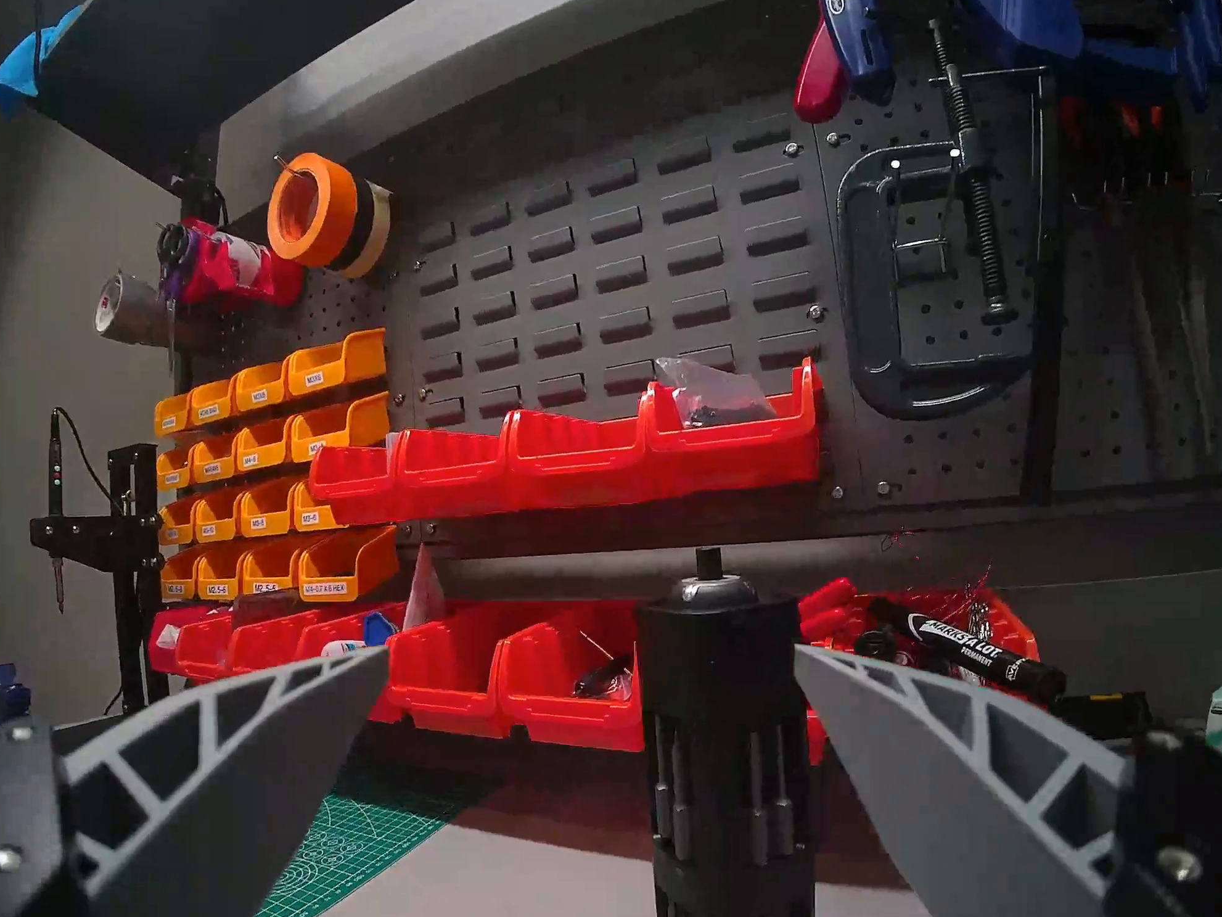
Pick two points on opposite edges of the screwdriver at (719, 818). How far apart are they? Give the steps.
Actual span: about 6.1 cm
Edges: (652, 823), (812, 813)
Span in pixels = sqrt((812 - 652)^2 + (823 - 813)^2) = 160 px
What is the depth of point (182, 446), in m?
0.800
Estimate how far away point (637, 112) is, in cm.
55.9
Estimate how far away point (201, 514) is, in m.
0.733
